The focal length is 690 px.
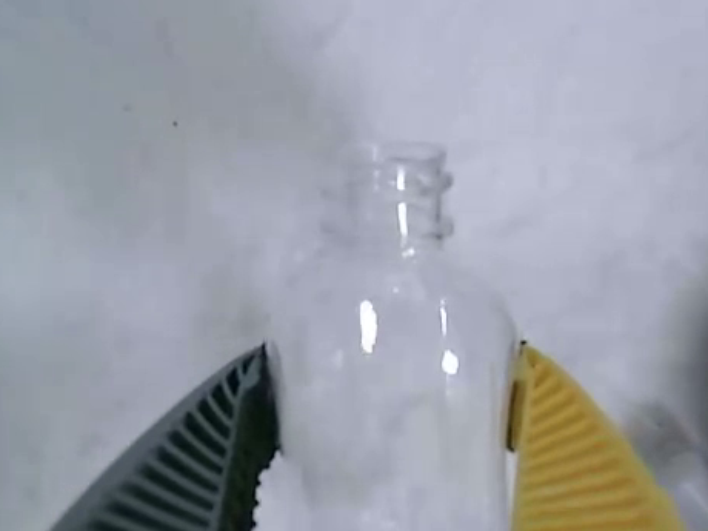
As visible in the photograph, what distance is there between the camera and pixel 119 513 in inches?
3.52

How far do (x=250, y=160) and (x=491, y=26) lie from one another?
0.069 metres

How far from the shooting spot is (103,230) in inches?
6.83

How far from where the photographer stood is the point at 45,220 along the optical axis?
0.173 m

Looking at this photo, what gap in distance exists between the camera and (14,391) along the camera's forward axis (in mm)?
175

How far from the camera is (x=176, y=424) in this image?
0.108 meters

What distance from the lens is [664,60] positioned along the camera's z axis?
177 millimetres

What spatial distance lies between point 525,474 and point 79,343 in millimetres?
120

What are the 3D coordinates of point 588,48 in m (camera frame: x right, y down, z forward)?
(0.059, -0.055, 0.176)

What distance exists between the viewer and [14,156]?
0.171m

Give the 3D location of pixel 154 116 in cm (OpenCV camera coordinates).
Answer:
(-4.9, -3.7, 17.2)

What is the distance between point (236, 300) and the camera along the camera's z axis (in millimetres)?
176

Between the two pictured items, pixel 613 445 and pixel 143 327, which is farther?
pixel 143 327

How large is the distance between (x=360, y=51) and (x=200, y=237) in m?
0.061

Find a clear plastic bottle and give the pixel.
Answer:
[390,448]

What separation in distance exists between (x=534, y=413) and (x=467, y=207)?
0.242ft

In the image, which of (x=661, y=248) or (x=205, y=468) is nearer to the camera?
(x=205, y=468)
